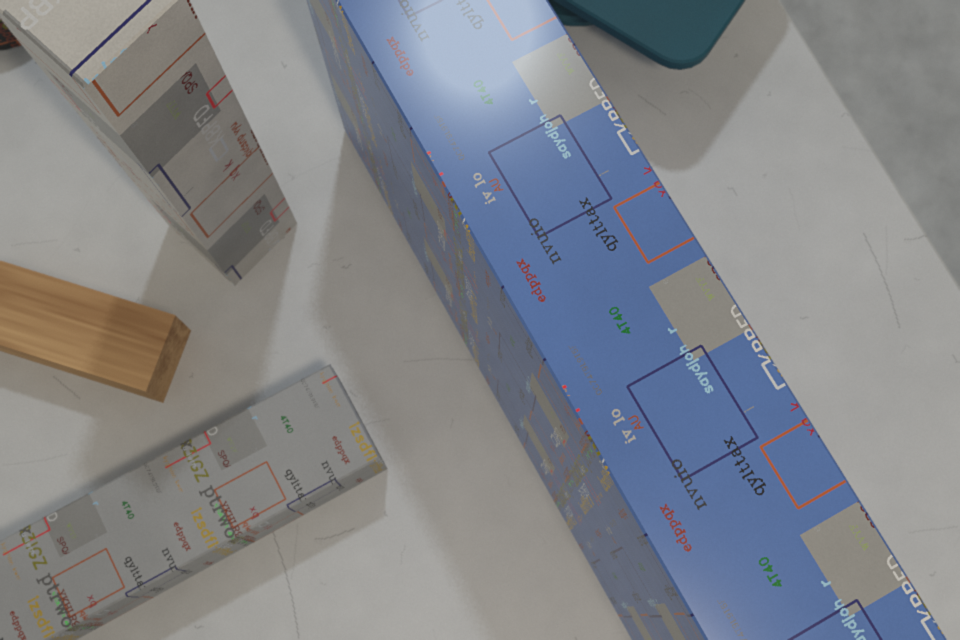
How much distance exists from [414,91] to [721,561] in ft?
0.533

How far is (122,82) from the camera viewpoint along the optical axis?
35.4 cm

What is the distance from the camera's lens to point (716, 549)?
1.084ft

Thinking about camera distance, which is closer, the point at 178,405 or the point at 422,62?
the point at 422,62

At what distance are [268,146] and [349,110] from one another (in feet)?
0.254

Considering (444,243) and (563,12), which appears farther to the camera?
(563,12)

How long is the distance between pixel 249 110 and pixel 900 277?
30.7 centimetres

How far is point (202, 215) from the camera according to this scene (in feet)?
1.518

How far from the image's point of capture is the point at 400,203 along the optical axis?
49.3cm

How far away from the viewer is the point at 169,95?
14.98 inches

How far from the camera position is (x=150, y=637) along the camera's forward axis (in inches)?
19.98

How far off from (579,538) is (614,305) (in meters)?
0.177

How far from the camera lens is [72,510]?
48.3 centimetres

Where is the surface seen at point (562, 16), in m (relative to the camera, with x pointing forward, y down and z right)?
(0.566, -0.142, 0.039)

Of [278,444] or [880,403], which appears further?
[880,403]

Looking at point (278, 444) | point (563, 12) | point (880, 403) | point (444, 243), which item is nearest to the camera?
point (444, 243)

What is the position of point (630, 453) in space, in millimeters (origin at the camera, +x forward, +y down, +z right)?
(337, 37, 42)

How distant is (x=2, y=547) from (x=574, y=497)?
22.8 centimetres

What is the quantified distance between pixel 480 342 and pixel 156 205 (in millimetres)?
149

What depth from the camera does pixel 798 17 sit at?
1528 millimetres

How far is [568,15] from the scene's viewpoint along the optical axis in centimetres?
56.6

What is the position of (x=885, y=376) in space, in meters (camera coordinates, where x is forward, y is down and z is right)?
(0.532, 0.025, 0.178)

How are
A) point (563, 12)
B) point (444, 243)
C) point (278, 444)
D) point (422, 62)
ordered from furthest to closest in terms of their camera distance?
point (563, 12), point (278, 444), point (444, 243), point (422, 62)
